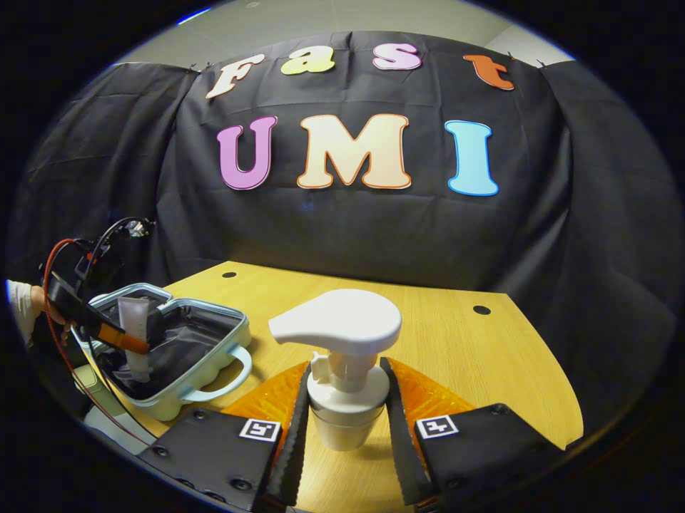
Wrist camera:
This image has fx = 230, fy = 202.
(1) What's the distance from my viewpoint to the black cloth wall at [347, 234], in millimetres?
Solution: 786
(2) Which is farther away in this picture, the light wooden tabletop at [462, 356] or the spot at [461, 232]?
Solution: spot at [461, 232]
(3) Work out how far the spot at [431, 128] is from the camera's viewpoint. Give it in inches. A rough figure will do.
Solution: 25
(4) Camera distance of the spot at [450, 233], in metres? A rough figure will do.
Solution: 0.70
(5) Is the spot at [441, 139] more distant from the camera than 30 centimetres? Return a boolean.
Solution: true
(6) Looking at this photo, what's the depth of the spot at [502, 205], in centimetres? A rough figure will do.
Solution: 64
